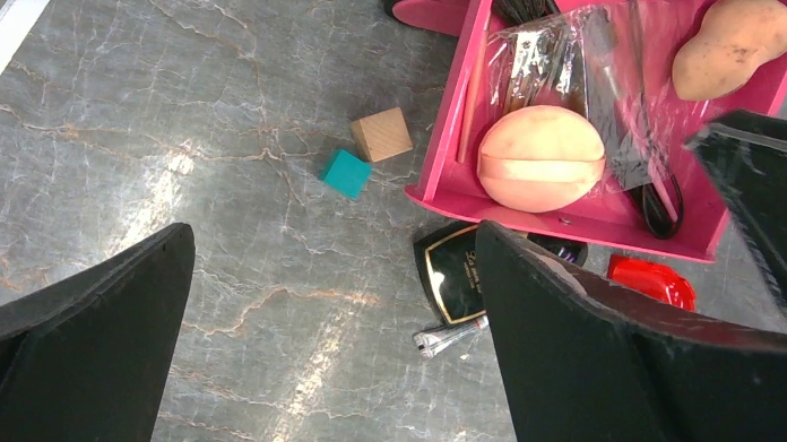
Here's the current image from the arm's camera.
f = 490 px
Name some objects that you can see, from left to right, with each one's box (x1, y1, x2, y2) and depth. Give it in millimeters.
teal cube: [320, 149, 372, 199]; 322 mm
wooden cube: [351, 107, 413, 163]; 322 mm
clear plastic tube: [413, 315, 488, 358]; 355 mm
black compact case: [414, 222, 588, 326]; 344 mm
beige makeup sponge: [477, 105, 605, 213]; 228 mm
clear plastic bag: [483, 0, 719, 196]; 246 mm

